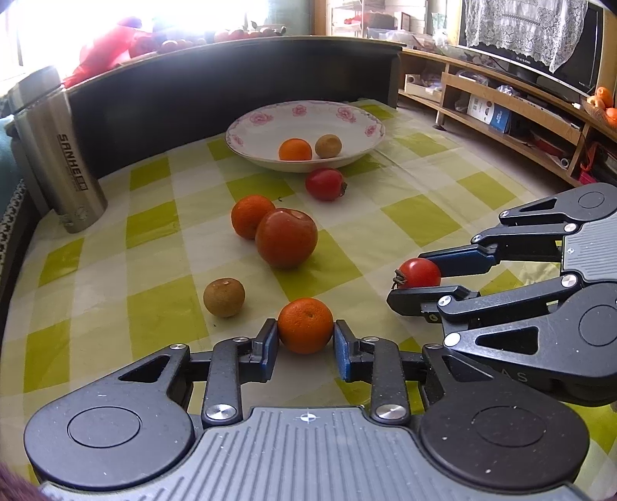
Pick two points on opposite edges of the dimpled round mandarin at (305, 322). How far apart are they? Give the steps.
Physical span: about 2.9 cm
Edges: (304, 298), (307, 354)
Span in the image = sqrt((307 - 304)^2 + (354 - 298)^2) = 56 px
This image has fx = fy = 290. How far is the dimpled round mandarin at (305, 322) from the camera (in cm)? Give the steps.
Depth = focal length * physical span / span in the image = 290 * 2.9 / 56 = 15.0 cm
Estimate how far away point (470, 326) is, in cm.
11.3
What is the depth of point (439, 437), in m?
0.048
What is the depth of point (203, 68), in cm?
29.4
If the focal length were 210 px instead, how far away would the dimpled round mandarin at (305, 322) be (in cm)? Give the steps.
Depth = focal length * physical span / span in the image = 210 * 2.9 / 56 = 10.9 cm
